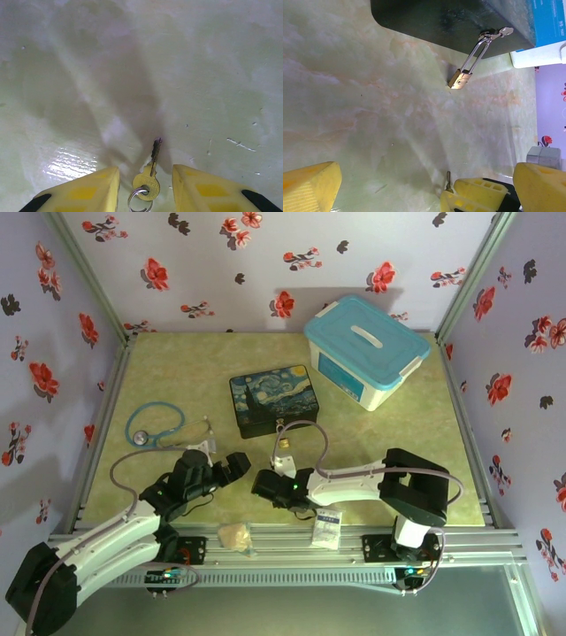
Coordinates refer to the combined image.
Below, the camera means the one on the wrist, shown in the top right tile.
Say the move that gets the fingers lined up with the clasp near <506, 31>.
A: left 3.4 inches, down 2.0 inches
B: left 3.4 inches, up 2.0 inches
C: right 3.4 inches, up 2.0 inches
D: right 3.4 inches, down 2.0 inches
C
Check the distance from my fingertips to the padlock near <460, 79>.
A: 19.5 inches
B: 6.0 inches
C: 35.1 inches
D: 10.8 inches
B
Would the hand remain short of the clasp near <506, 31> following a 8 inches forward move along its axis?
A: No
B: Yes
A
